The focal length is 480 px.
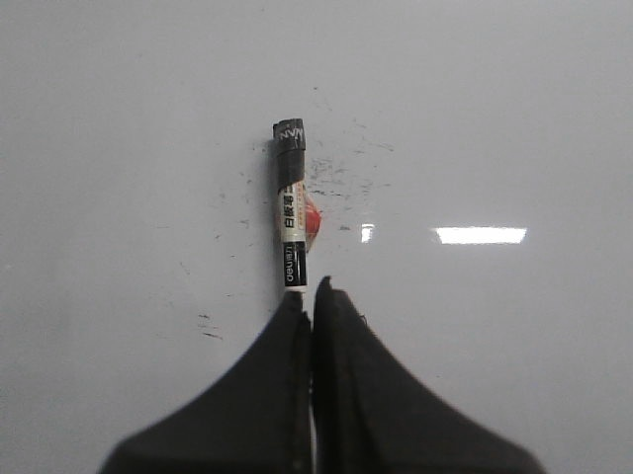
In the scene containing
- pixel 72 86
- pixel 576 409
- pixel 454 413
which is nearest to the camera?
pixel 454 413

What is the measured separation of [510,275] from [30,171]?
0.33 m

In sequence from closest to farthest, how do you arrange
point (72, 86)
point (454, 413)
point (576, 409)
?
point (454, 413) → point (576, 409) → point (72, 86)

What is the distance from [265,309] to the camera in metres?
0.33

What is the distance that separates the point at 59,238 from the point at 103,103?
98 mm

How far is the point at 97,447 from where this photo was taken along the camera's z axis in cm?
32.1

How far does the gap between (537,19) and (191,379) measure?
13.54 inches

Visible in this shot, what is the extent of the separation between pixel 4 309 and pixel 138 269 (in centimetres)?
9.3

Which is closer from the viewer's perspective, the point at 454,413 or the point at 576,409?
the point at 454,413

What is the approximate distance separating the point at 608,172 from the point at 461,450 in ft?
1.09

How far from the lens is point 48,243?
1.086 ft

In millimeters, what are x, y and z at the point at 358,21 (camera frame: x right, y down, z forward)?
(29, -138, 346)

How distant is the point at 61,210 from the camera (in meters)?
0.33

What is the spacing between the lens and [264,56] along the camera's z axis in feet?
1.13

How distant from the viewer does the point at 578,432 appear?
31.5cm

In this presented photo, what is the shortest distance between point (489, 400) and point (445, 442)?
11.39 inches

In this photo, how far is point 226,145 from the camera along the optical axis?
0.34 meters

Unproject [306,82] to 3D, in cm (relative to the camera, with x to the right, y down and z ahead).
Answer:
(-0.8, -9.4, 34.2)

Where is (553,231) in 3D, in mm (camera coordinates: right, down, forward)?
(159, 11, 329)

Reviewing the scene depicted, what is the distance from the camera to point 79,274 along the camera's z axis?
0.33m

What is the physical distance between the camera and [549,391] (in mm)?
318

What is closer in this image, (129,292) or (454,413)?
(454,413)
